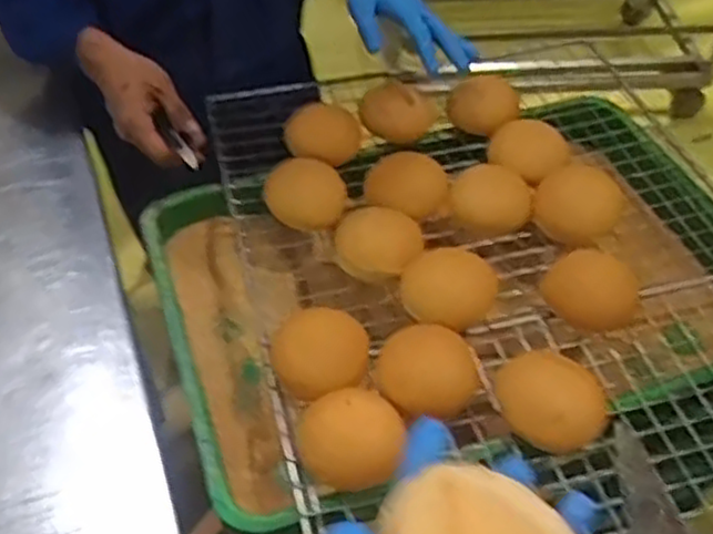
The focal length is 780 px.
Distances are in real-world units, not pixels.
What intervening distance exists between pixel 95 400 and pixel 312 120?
0.415 meters

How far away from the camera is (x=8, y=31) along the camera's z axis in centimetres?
94.1

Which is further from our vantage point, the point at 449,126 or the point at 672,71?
the point at 672,71

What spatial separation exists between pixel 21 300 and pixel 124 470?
0.763 feet

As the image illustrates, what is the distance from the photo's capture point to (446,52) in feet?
2.998

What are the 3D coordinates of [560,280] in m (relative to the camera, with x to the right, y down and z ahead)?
(0.210, 0.014, 0.809)

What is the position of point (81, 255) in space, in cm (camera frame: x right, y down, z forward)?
(-28.6, -1.2, 80.2)

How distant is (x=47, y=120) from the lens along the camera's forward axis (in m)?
0.983

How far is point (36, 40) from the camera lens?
3.099 ft

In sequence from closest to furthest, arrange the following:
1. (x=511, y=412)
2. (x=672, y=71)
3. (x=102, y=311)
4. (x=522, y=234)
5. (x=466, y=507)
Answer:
(x=466, y=507)
(x=511, y=412)
(x=102, y=311)
(x=522, y=234)
(x=672, y=71)

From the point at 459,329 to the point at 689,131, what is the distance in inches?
73.96

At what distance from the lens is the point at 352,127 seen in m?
0.929

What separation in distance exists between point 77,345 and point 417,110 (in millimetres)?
493

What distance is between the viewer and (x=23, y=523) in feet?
2.004

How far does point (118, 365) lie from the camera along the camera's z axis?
28.22 inches

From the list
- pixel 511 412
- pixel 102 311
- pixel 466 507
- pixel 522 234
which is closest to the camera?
pixel 466 507

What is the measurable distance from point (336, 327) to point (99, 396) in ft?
0.734

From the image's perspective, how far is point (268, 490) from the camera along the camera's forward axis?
0.723 m

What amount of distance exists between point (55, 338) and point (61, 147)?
274mm

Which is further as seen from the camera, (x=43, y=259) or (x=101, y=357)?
(x=43, y=259)

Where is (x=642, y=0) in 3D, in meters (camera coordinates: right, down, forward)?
(0.938, -0.875, 2.590)

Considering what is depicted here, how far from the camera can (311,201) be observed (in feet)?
2.817

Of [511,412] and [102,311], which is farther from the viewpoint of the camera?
[102,311]
